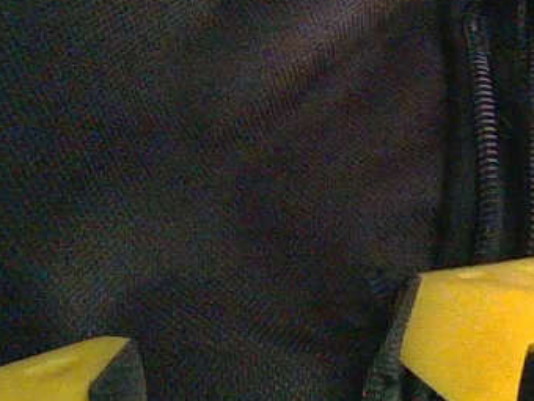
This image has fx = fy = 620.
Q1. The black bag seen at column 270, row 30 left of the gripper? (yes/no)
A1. yes

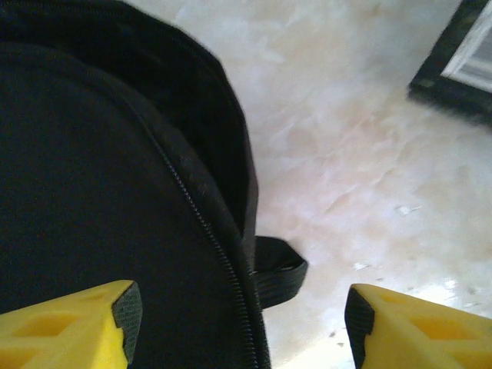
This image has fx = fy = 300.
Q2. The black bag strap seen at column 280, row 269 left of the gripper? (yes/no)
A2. no

